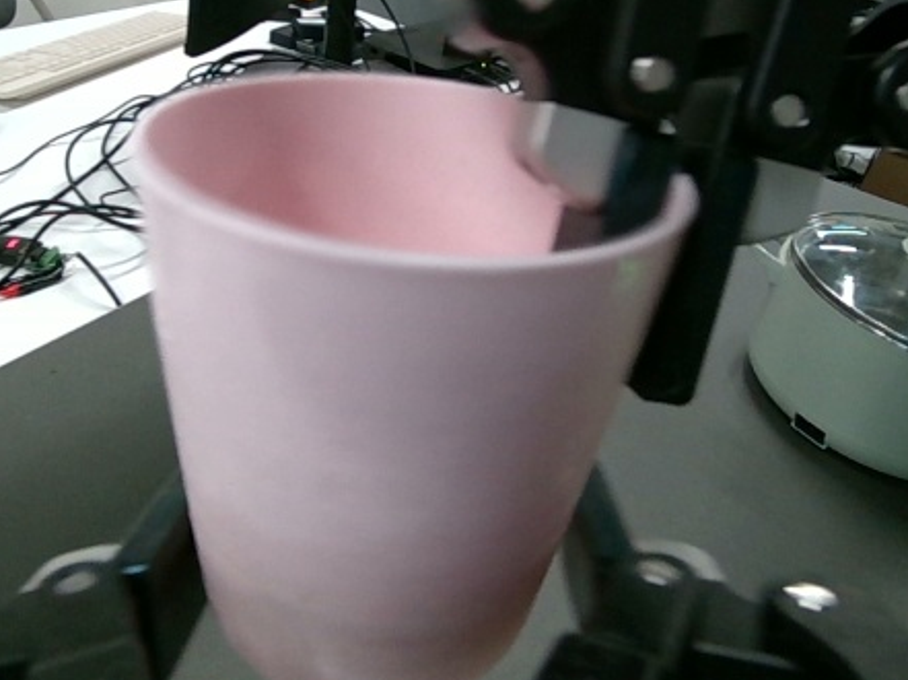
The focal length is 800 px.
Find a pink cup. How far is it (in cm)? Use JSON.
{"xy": [398, 376], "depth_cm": 8.8}
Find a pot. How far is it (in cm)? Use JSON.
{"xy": [904, 349], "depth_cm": 60.3}
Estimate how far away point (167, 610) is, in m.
0.13
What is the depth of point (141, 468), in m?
0.56
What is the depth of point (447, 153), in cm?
13.7
